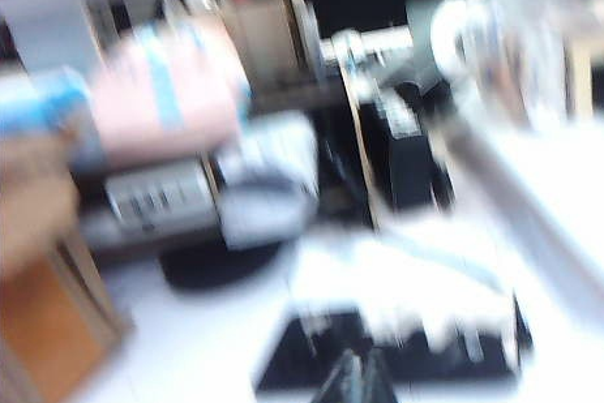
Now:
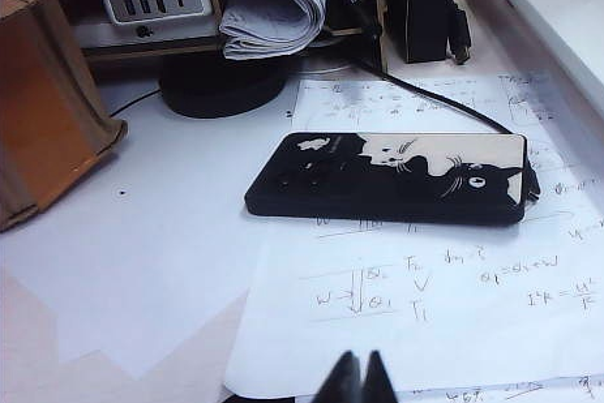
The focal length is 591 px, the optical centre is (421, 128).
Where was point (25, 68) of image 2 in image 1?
[40, 278]
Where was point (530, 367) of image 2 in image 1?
out of view
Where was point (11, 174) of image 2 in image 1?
[26, 383]
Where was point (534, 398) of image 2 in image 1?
out of view
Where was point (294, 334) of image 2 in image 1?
out of view
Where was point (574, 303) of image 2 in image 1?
out of view
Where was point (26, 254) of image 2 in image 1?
out of view
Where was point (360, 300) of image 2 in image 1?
out of view
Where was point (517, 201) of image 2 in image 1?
[511, 360]
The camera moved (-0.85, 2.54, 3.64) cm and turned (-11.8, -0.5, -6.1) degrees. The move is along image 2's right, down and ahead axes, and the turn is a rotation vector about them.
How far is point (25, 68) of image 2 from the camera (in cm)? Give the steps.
Same point in image 1: (40, 278)
Lens distortion: small
Corrected for the turn = (40, 278) rotated by (11.8, 0.5, 6.1) degrees = (49, 114)
Parallax in y = 114 − 68 = 46 px
Pixels from centre = 114 − 128 = -14 px
Depth = (focal length × move down − pixels from centre × move ahead) ÷ parallax = (591 × 2.54 − (-14) × 3.64) ÷ 46 = (1501.14 − (-50.96)) ÷ 46 = 1552.1 ÷ 46 = 33.7 cm
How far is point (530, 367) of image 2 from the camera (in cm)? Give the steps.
Same point in image 1: out of view, so can't triangulate
Estimated depth ≈ 26.1 cm
